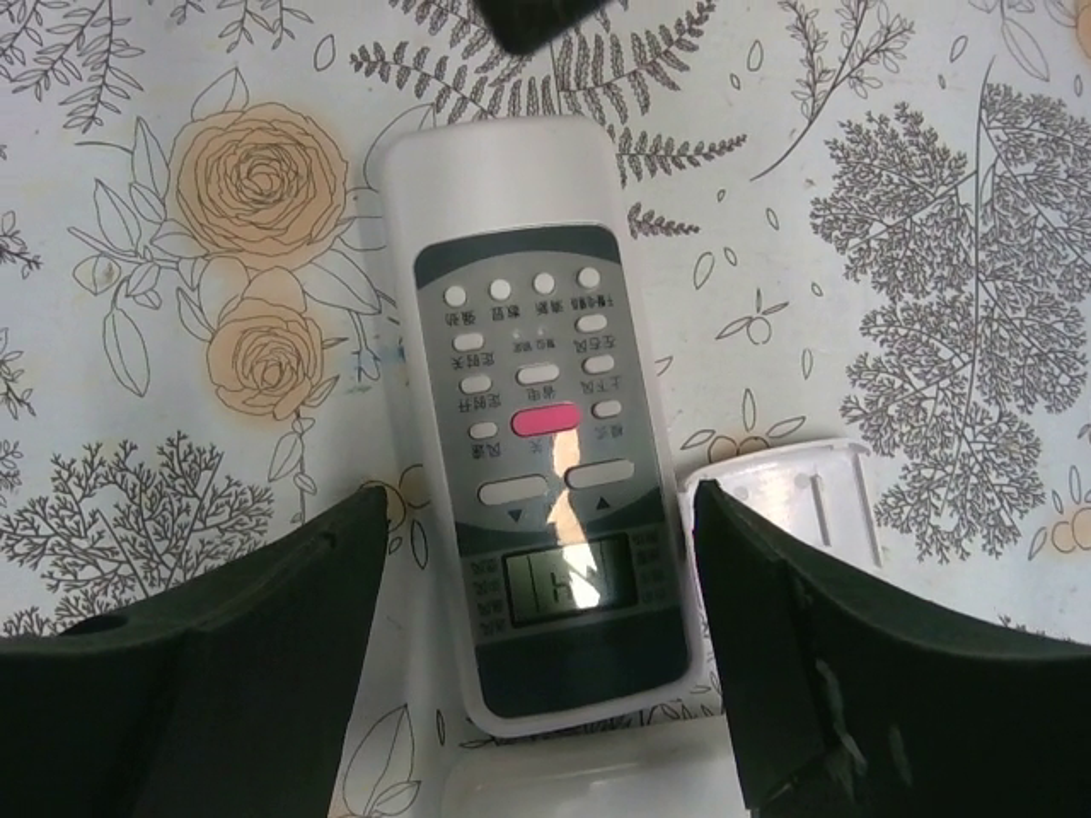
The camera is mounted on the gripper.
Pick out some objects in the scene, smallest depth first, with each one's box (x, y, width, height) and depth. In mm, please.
- white remote control: [380, 118, 324, 618]; 141 mm
- white plastic case: [680, 438, 201, 136]; 167 mm

